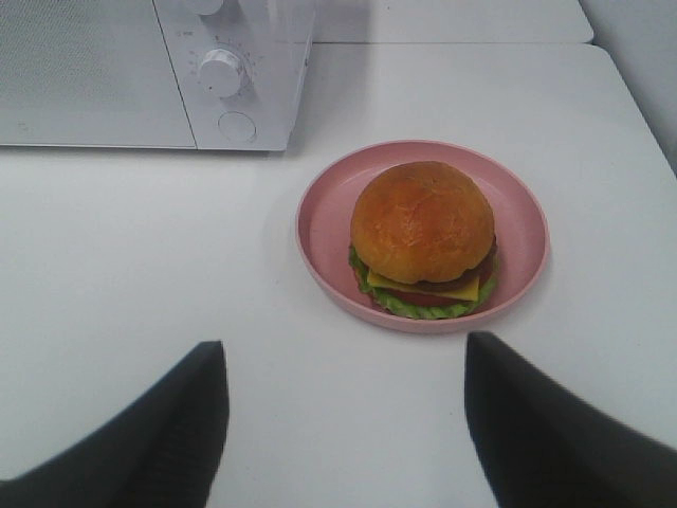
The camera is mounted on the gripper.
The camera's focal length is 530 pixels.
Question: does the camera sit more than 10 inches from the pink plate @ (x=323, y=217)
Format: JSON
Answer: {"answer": true}

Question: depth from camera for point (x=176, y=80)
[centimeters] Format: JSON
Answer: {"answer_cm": 47.5}

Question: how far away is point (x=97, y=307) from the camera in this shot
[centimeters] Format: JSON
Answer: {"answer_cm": 42.7}

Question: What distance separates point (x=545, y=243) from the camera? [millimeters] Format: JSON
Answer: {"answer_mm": 422}

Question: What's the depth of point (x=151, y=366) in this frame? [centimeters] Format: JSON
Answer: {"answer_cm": 39.1}

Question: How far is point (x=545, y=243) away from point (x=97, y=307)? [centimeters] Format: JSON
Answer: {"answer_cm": 36.0}

